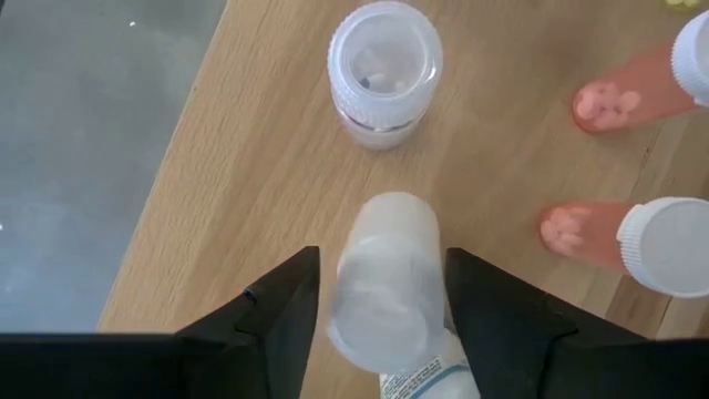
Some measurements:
Question: If the image were flipped left-to-right, on which side of the small orange-amber bottle at pixel column 656, row 88 would the white bottle at pixel column 384, row 331 be, left or right?
Answer: Right.

Question: Counting everything to the gripper's left as seen by the camera, is the small orange-amber bottle at pixel column 656, row 88 one of the things counted?
Answer: No.

Question: Which of the small orange-amber bottle at pixel column 656, row 88 or the white bottle at pixel column 384, row 331 sits with a smaller gap to the image's lower border?
Answer: The white bottle.

